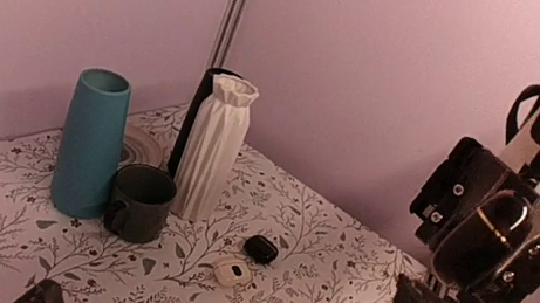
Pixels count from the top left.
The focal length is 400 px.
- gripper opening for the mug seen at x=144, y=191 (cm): 8.4
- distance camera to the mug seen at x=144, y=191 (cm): 58.9
